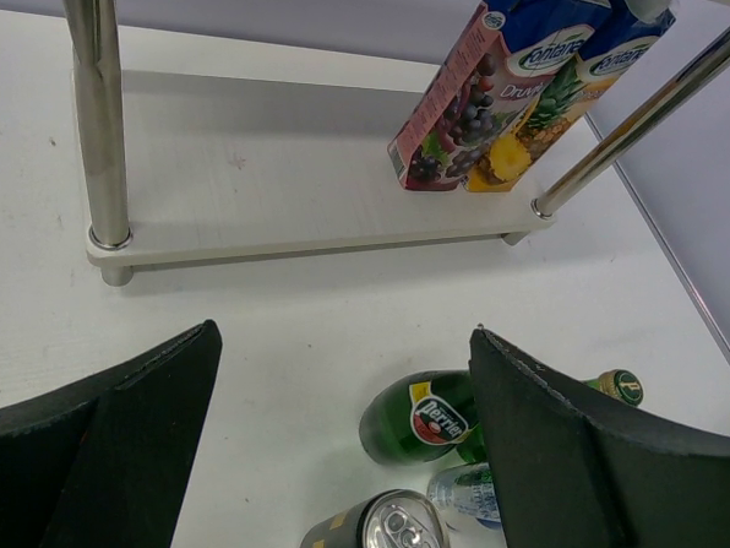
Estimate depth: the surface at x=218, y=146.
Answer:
It's 44.2 cm away.
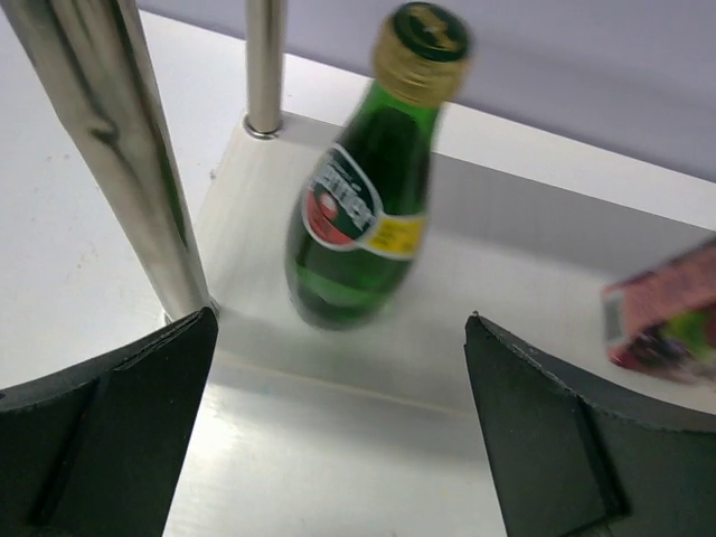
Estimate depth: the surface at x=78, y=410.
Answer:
It's 7.7 cm away.
